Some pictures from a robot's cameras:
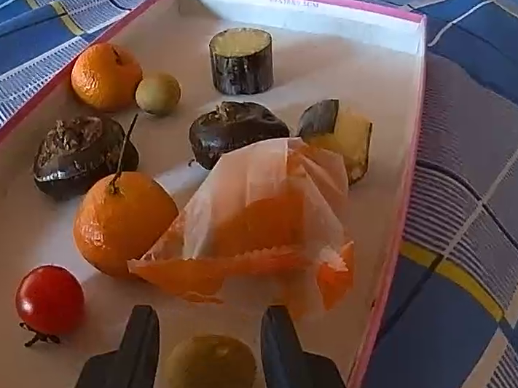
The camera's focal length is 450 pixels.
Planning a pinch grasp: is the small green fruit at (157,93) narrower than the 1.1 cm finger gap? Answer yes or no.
No
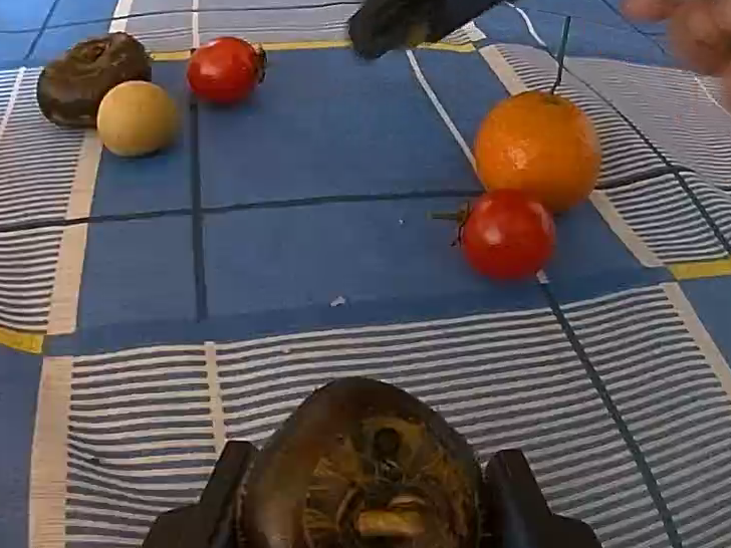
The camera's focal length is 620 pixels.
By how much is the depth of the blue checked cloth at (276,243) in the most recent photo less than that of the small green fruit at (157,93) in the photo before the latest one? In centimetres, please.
6.0 cm
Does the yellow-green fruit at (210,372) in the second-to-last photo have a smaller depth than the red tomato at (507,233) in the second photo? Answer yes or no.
Yes
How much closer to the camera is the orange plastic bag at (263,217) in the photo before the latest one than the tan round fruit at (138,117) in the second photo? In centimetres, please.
4.4 cm
